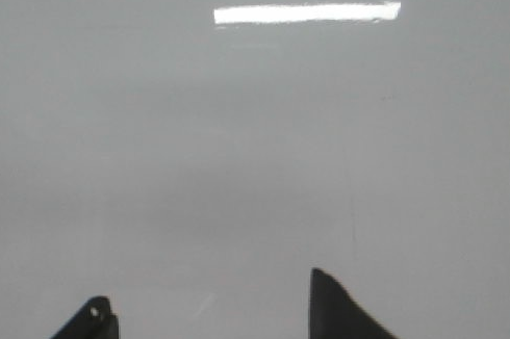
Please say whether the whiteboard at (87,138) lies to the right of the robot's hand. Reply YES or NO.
NO
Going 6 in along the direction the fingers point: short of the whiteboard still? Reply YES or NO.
YES
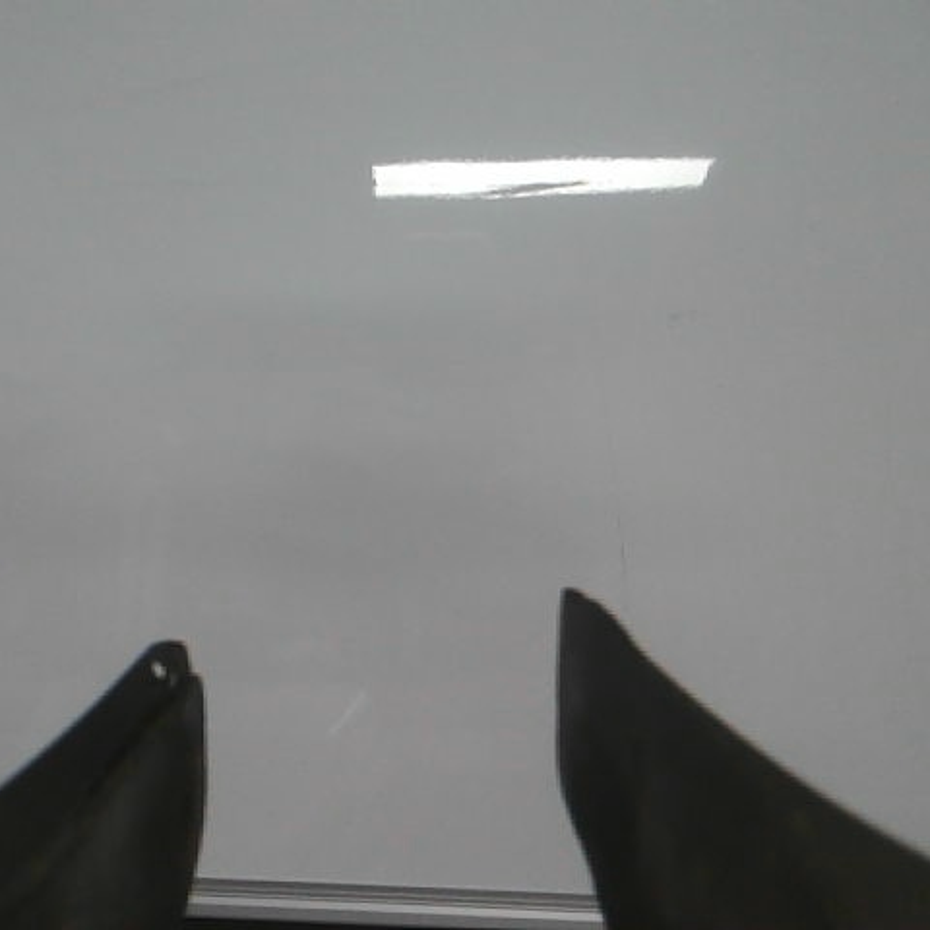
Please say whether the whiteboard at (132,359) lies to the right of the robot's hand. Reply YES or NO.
NO
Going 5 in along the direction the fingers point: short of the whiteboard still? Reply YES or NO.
YES
